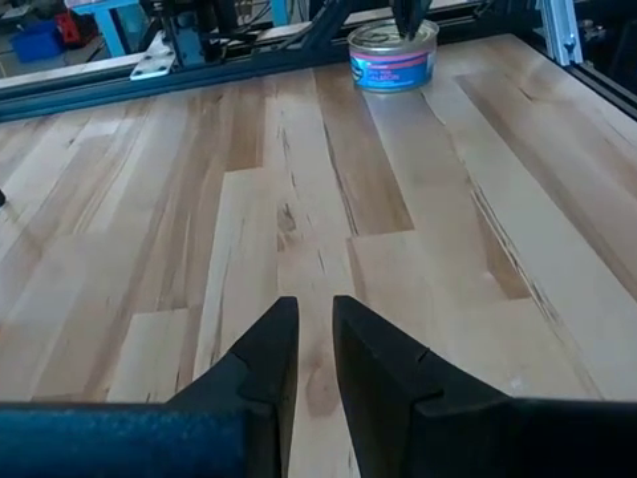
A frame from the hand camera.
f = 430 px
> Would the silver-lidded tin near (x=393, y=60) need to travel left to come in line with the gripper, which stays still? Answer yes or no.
yes
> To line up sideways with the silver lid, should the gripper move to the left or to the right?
right
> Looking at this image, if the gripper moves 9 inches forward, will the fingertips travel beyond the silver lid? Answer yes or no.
no
